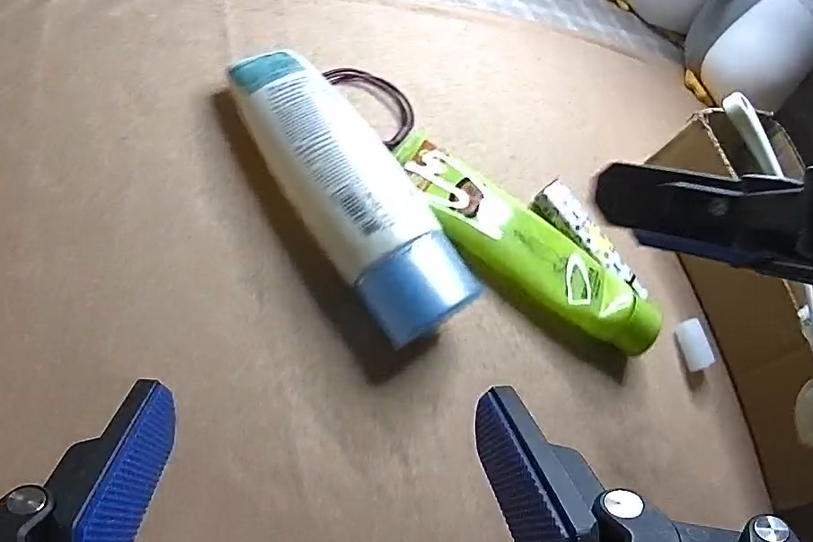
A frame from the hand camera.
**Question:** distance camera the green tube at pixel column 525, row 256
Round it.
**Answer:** 0.24 metres

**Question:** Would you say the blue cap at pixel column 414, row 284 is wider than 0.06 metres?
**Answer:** no

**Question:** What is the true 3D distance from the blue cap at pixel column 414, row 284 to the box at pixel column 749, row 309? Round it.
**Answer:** 0.22 metres

